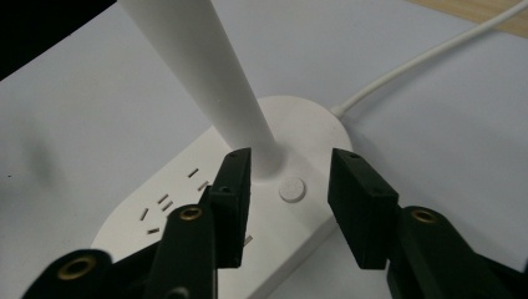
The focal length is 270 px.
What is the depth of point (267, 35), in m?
0.26
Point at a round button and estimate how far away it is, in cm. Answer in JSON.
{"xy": [290, 188], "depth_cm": 14.4}
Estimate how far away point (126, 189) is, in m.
0.22
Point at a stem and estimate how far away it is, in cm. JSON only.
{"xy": [199, 69], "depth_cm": 8.6}
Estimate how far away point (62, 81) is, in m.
0.33
